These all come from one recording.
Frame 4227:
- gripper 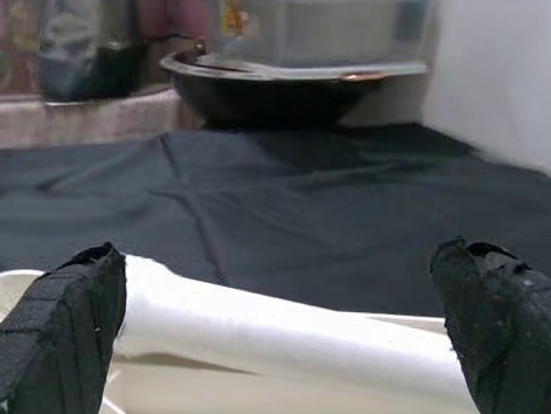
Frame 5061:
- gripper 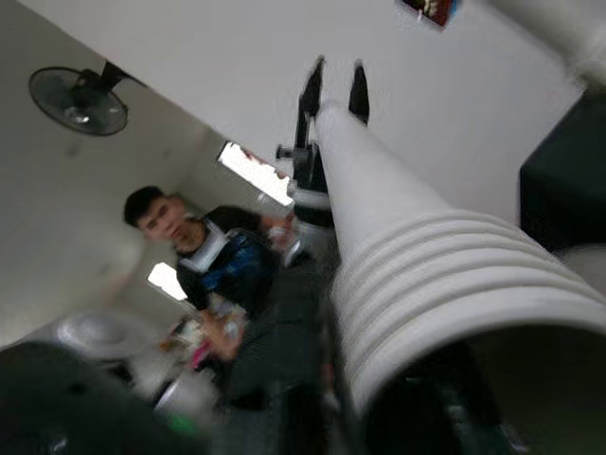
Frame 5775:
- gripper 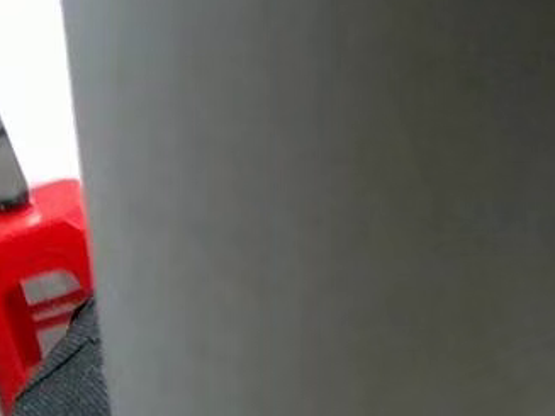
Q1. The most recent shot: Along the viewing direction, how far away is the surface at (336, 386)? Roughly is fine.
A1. ~2 inches

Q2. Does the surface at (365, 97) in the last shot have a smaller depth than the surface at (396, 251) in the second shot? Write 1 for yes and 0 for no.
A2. 1

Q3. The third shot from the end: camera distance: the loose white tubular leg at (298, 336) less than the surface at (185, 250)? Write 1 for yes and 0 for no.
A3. 1

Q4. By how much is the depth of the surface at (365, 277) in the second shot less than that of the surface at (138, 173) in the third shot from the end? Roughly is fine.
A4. 16 inches

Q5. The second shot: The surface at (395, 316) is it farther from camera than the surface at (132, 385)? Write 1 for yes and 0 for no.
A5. 0

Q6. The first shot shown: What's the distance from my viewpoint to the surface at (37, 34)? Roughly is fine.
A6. ~31 inches

